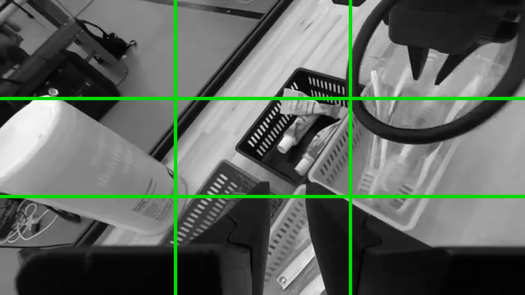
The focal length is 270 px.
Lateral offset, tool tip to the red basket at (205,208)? 9.1 cm to the left
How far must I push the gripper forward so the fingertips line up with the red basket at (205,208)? 21.3 cm
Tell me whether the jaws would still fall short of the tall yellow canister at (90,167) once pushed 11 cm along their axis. yes
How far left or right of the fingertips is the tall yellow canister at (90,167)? 19.7 cm to the left
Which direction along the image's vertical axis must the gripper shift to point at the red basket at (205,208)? down
